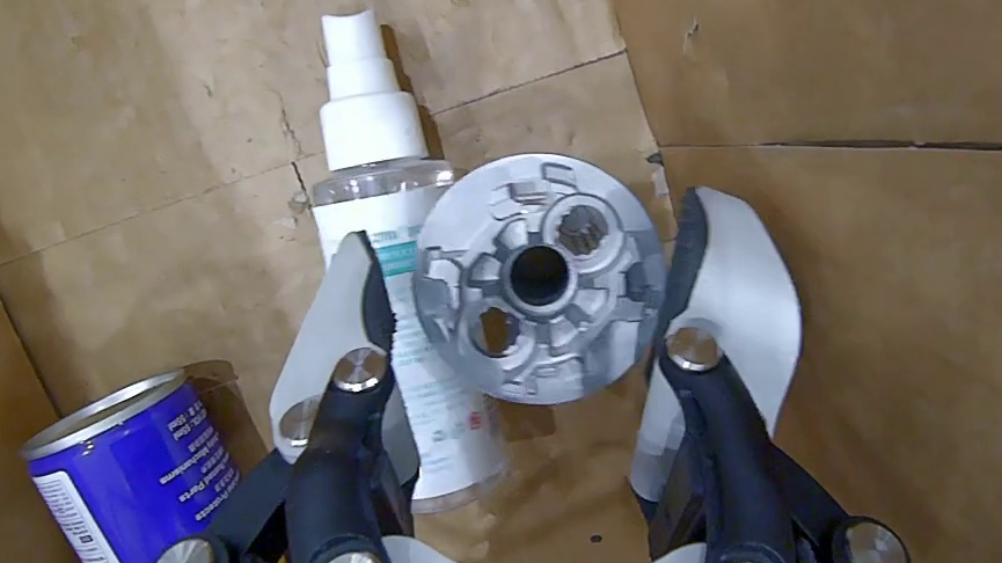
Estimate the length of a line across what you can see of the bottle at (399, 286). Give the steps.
Actual size ~ 13.2 cm
Edges: (351, 15), (440, 510)
Size in the image = sqrt((440 - 351)**2 + (510 - 15)**2) = 503 px
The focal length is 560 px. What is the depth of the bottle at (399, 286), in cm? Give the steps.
Distance from the camera = focal length * actual size / size in the image = 560 * 13.2 / 503 = 14.7 cm
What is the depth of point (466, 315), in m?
0.135
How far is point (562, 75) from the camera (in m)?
0.170
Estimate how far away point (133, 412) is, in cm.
15.0
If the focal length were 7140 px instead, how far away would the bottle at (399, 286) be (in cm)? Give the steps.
Distance from the camera = focal length * actual size / size in the image = 7140 * 13.2 / 503 = 187.4 cm
